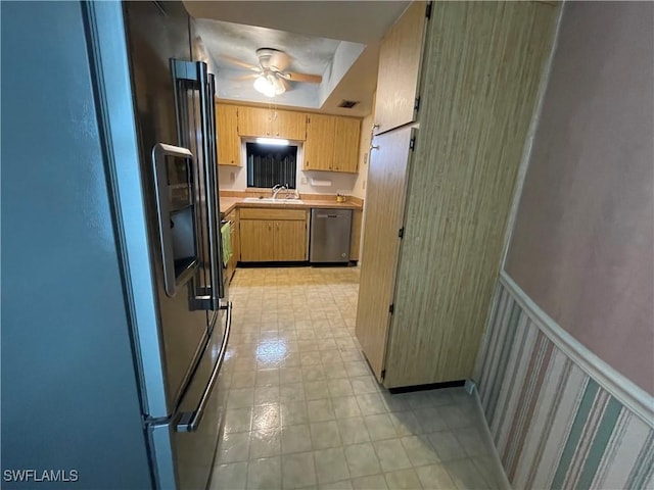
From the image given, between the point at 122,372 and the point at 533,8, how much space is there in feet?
7.19

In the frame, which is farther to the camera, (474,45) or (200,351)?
(474,45)

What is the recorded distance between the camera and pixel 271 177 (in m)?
4.50

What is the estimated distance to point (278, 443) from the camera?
1.50 m

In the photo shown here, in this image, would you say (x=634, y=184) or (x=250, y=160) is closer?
(x=634, y=184)

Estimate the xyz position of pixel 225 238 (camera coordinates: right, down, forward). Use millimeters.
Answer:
(-1084, -71, 3004)

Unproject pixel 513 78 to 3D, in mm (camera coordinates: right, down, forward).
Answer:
(939, -841, 1419)

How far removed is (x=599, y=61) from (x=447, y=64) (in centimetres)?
57

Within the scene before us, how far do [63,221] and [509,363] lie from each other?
6.34 ft

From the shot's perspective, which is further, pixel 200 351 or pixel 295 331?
pixel 295 331

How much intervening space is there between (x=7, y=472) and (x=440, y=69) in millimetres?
2104

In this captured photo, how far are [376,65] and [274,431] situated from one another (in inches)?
108

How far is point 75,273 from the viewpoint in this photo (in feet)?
2.20

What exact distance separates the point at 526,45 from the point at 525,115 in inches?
12.7

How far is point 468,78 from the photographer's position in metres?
1.40

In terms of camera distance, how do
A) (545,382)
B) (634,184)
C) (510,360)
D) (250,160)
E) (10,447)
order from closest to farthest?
(10,447) < (634,184) < (545,382) < (510,360) < (250,160)

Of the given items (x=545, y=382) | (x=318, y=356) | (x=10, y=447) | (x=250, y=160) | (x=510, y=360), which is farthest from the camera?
(x=250, y=160)

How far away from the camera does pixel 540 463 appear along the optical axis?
1.19 metres

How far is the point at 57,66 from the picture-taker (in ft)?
1.88

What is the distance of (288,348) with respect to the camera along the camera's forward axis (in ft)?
7.56

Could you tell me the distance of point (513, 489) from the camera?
1316 millimetres

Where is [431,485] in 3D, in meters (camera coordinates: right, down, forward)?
(0.50, 1.14, 1.34)

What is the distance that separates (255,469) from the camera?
137 cm
